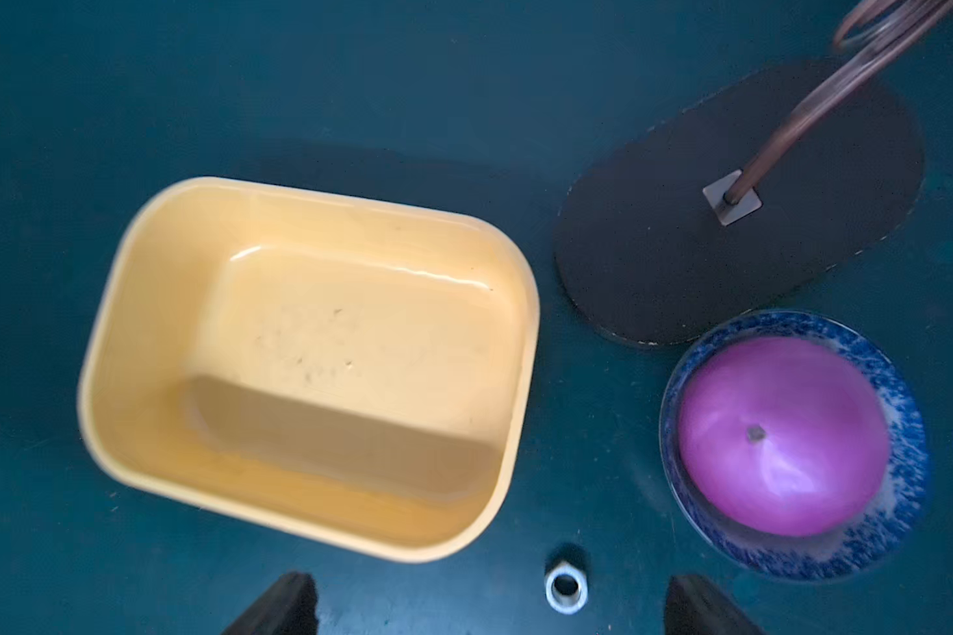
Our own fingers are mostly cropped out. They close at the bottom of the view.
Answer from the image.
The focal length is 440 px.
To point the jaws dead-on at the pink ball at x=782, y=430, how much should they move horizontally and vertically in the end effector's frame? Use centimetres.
12.6 right; 2.1 down
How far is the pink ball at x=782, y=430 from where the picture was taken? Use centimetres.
18.4
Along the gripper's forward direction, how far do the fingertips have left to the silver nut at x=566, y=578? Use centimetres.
11.4
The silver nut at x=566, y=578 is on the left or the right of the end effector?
right
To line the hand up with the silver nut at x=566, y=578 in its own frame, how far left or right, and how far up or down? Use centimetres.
5.0 right; 14.0 down
